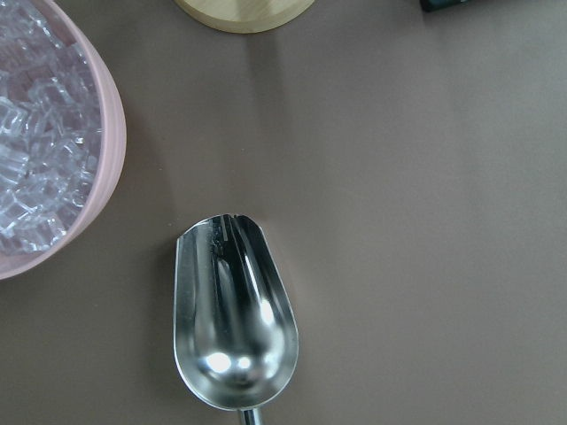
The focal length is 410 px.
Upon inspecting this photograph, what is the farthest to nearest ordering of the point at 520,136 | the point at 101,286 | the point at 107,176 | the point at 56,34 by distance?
1. the point at 101,286
2. the point at 520,136
3. the point at 56,34
4. the point at 107,176

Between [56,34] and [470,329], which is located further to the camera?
[470,329]

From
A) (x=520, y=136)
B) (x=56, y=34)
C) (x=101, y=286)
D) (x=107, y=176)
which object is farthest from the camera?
(x=101, y=286)

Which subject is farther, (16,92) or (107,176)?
(16,92)

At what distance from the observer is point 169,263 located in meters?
0.35

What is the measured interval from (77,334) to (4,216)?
0.13 m

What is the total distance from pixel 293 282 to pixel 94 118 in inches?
7.73

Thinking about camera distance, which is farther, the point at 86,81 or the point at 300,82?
the point at 300,82

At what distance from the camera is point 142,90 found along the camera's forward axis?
1.112ft

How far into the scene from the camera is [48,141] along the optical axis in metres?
0.30

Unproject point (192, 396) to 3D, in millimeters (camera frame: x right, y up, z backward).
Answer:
(-81, -163, -360)

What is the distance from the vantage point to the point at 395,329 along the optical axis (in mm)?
339

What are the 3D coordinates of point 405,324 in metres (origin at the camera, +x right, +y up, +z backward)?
(0.100, -0.094, -0.338)

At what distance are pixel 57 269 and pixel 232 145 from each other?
0.19m

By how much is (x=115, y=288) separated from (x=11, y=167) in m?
0.13

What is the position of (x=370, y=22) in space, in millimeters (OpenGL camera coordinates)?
(67, 147, -319)

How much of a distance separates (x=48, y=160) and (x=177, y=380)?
211 mm

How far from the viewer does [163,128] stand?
0.34m

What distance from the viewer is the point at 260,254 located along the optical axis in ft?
1.07

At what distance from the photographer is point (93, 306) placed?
14.17 inches

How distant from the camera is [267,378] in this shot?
12.31 inches

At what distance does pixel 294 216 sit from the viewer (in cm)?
33.8

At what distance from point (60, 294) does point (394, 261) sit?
0.29 meters
